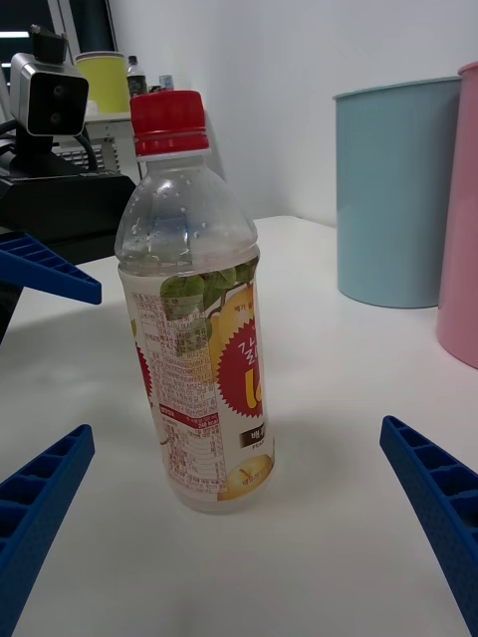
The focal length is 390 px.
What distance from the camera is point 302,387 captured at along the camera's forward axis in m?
0.317

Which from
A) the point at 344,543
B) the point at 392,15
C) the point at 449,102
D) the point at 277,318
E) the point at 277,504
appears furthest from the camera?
the point at 392,15

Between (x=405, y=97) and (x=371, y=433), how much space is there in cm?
29.4

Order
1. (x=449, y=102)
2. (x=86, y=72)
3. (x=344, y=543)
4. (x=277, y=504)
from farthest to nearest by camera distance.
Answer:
(x=86, y=72) > (x=449, y=102) > (x=277, y=504) > (x=344, y=543)

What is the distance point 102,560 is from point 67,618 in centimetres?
2.7

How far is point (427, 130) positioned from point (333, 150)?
0.450 metres

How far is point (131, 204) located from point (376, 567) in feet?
0.654

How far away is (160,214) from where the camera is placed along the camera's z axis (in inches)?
6.26

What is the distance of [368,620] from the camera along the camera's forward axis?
0.530 ft

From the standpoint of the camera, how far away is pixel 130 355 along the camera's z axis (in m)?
0.391

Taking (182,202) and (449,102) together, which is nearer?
(182,202)

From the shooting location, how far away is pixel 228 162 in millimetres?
1294

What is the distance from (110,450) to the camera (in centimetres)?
26.9

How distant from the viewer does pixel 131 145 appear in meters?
1.459

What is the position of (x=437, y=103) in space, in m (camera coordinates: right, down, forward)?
(0.178, -0.192, 0.339)

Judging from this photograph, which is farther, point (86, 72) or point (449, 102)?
point (86, 72)

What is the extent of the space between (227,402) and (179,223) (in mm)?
87

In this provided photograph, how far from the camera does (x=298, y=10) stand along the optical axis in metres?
0.760

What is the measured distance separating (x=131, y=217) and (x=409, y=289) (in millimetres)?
343

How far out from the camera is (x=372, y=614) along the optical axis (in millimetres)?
163

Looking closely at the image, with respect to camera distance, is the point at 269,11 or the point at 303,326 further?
the point at 269,11

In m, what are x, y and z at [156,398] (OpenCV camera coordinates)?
(-0.039, 0.039, 0.199)

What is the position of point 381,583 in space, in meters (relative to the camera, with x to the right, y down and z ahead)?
(0.066, 0.118, 0.174)
